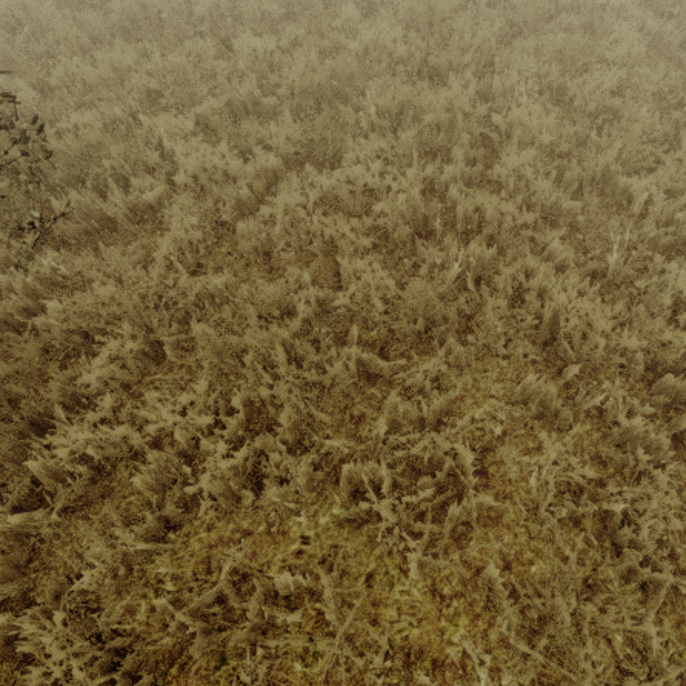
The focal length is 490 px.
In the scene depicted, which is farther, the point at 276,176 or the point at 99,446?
the point at 276,176

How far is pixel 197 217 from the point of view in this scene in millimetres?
4242

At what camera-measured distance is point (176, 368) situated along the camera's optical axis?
13.0ft

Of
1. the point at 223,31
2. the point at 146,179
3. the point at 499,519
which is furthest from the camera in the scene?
the point at 223,31

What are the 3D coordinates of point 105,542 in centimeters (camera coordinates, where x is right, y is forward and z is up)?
(-139, 323, -117)

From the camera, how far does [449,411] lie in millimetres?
3462

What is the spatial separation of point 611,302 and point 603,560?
1.91 meters

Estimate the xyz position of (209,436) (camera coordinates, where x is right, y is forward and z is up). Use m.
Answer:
(-0.91, 3.65, -0.64)

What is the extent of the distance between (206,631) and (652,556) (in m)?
2.50

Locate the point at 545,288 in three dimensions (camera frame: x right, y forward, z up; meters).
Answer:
(1.55, 3.57, 0.42)

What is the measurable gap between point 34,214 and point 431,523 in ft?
13.5

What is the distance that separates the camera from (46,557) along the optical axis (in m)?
3.41

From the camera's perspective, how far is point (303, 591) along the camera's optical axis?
3.07m

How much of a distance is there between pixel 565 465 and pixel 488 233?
1912mm

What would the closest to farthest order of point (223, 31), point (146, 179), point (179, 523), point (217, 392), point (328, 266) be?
point (179, 523) → point (217, 392) → point (328, 266) → point (146, 179) → point (223, 31)

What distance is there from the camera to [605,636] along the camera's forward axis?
270 cm

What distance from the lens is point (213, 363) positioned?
3735mm

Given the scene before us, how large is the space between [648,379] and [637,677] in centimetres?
183

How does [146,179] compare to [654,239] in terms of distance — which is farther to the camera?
[146,179]

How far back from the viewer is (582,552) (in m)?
2.91

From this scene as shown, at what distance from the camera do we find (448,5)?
5227mm

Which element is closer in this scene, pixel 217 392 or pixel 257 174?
pixel 217 392

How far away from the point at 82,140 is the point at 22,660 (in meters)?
3.80
